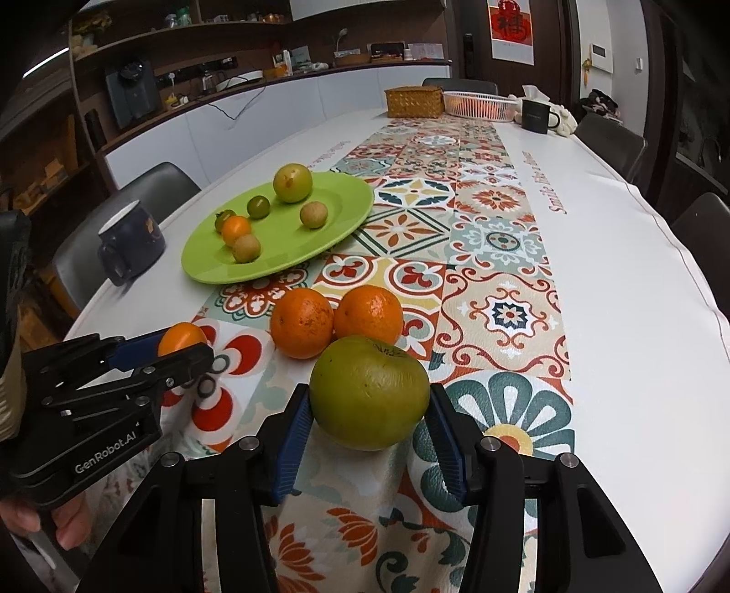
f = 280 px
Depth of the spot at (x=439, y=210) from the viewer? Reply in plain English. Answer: Approximately 0.277 m.
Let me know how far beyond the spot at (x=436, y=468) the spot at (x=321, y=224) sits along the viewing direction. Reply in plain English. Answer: Approximately 0.141 m.
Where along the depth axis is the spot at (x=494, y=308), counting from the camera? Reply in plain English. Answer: Somewhere near 0.182 m.
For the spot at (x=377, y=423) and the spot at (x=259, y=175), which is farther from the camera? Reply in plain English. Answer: The spot at (x=259, y=175) is farther.
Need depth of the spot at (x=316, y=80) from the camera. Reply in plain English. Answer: Roughly 1.400 m.
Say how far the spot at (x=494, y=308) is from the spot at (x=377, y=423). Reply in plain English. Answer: Just about 0.129 m.
